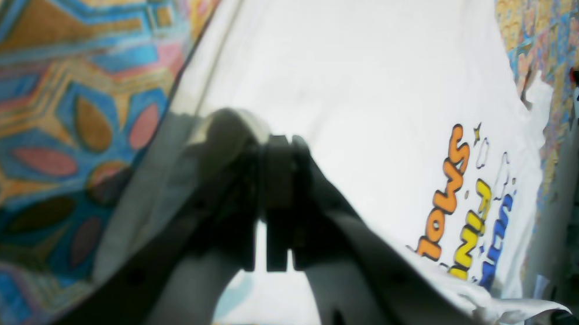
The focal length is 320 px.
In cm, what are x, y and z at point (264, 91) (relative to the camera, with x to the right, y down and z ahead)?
(-1.2, -3.3, 14.8)

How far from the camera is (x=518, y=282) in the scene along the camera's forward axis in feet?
1.820

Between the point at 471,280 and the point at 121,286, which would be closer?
the point at 121,286

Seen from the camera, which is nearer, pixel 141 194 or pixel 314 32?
pixel 141 194

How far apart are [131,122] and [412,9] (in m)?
0.200

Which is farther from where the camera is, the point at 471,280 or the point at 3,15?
the point at 471,280

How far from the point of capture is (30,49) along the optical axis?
0.090 meters

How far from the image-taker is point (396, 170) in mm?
244

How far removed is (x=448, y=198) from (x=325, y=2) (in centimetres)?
23.8

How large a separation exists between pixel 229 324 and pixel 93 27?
13.6cm

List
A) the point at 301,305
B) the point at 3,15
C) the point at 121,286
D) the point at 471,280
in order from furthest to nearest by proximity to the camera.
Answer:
the point at 471,280, the point at 301,305, the point at 3,15, the point at 121,286

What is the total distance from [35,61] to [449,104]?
0.290m

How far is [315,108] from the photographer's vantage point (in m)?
0.174

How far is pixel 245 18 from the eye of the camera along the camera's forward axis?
0.136 meters

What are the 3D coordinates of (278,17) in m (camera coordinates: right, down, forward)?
(-0.005, -0.066, 0.148)

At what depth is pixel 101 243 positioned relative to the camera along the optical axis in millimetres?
110

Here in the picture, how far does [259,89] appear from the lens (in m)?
0.146

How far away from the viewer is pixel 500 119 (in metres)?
0.393

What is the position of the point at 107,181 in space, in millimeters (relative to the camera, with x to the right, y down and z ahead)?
(-64, 7, 109)

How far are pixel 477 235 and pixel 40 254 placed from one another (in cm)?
43.3

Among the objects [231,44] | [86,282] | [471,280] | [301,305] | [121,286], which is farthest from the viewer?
[471,280]

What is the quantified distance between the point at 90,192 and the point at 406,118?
0.689ft

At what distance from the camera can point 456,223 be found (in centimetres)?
34.1
